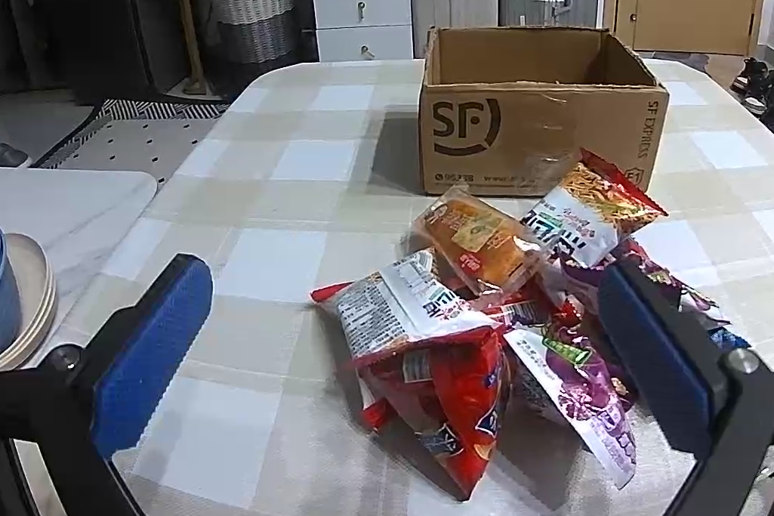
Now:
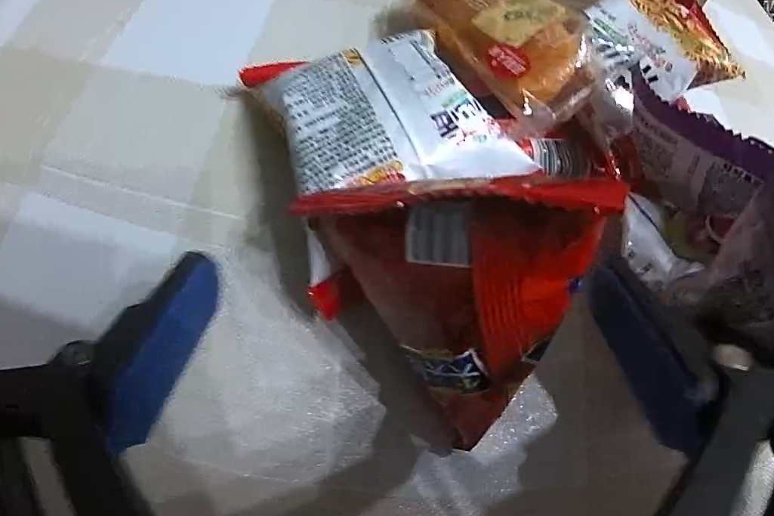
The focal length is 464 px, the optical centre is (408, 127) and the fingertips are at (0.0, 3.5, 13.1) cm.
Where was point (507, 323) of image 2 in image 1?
[457, 406]
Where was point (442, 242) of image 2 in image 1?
[418, 368]
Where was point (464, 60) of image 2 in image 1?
[449, 265]
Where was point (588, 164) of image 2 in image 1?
[549, 313]
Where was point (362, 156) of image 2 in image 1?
[385, 335]
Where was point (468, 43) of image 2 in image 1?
[450, 254]
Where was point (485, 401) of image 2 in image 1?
[467, 461]
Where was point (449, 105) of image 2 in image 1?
[433, 298]
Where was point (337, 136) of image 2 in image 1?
[370, 325]
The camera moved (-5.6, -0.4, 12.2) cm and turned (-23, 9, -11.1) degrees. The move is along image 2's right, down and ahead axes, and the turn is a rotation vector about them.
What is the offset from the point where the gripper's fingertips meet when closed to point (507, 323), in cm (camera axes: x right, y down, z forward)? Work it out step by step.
Match in image 1: (457, 406)
Lens distortion: large, but it has little effect on this depth
With the camera's turn undone = (457, 406) rotated by (23, -9, 11.1) degrees = (351, 190)
Disparity in x = 351 − 507 = -156 px
Pixels from centre = 351 − 408 = -57 px
Depth = (focal length × move right − pixels from centre × move ahead) ÷ disparity = (464 × (-5.6) − (-57) × 12.2) ÷ (-156) = (-2598.4 − (-695.4)) ÷ (-156) = -1903 ÷ (-156) = 12.2 cm
Right of the camera ≈ 2.8 cm
Down from the camera ≈ 5.6 cm
From the fingertips = (right, down, depth) − fingertips = (2.8, 5.6, 12.2) − (0.0, 3.5, 13.1) = (2.8, 2.1, -0.9) cm
If I closed now, would that point be between the fingertips? no
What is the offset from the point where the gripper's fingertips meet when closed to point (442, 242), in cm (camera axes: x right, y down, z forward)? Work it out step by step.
Match in image 1: (418, 368)
Lens distortion: large, but it has little effect on this depth
With the camera's turn undone = (418, 368) rotated by (23, -9, 11.1) degrees = (322, 157)
Disparity in x = 322 − 442 = -120 px
Pixels from centre = 322 − 408 = -86 px
Depth = (focal length × move right − pixels from centre × move ahead) ÷ disparity = (464 × (-5.6) − (-86) × 12.2) ÷ (-120) = (-2598.4 − (-1049.2)) ÷ (-120) = -1549.2 ÷ (-120) = 12.9 cm
Right of the camera = (x − centre x) × depth ÷ focal length = (442 − 408) × 12.9 ÷ 464 = 0.9 cm
Down from the camera = (y − centre y) × depth ÷ focal length = (242 − 127) × 12.9 ÷ 464 = 3.2 cm
From the fingertips = (right, down, depth) − fingertips = (0.9, 3.2, 12.9) − (0.0, 3.5, 13.1) = (0.9, -0.3, -0.2) cm
If I closed now, would that point be between the fingertips? yes
